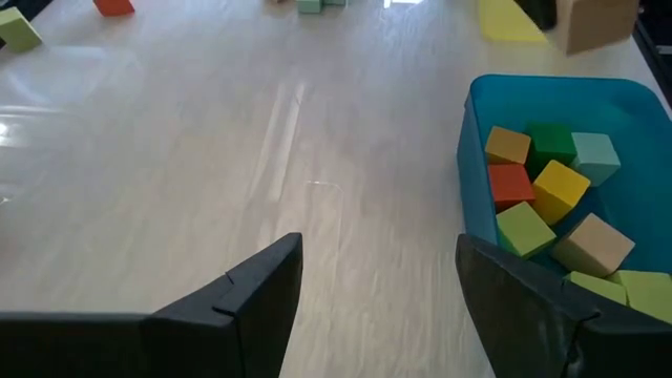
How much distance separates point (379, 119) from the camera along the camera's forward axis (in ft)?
1.060

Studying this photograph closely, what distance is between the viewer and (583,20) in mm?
164

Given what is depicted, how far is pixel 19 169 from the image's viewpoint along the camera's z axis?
0.301 meters

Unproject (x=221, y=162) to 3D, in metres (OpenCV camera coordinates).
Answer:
(-0.104, -0.027, 0.299)

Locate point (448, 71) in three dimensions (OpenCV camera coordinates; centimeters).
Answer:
(11.6, -12.7, 35.7)

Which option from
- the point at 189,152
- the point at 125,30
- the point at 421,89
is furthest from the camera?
the point at 125,30

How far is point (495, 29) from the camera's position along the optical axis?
380 millimetres

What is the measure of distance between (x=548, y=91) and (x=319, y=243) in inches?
8.12

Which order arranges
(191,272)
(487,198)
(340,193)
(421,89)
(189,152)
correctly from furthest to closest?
(421,89), (189,152), (340,193), (191,272), (487,198)

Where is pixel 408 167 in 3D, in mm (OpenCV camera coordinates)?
(60, -22, 291)

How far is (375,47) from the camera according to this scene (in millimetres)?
383

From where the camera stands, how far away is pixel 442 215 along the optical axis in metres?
0.266

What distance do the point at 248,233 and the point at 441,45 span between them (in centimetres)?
29.7

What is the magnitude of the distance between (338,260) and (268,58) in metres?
0.250

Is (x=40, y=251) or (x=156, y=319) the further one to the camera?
(x=40, y=251)

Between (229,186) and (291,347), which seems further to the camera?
(229,186)

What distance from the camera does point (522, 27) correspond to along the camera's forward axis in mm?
368

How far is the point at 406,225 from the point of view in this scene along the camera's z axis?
262 millimetres

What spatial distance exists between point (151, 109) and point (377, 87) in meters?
0.228

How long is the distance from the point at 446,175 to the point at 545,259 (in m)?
0.095

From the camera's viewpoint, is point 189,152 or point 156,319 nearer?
point 156,319

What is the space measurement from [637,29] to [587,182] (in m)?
0.291

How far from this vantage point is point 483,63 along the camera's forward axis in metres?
0.363
